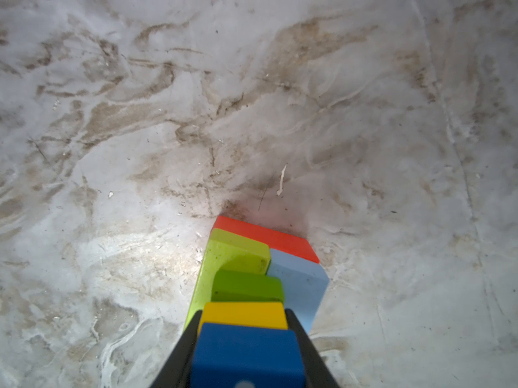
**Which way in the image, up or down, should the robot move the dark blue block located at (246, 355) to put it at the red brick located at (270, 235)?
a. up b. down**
a

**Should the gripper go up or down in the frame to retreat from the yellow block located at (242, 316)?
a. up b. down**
b

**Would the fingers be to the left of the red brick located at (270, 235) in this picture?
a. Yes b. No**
a

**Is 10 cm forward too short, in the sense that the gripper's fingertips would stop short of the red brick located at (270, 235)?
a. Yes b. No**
b

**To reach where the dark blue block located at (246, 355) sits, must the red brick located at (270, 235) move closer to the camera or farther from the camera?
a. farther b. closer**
b

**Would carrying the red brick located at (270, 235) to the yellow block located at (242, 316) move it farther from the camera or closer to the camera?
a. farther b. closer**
b

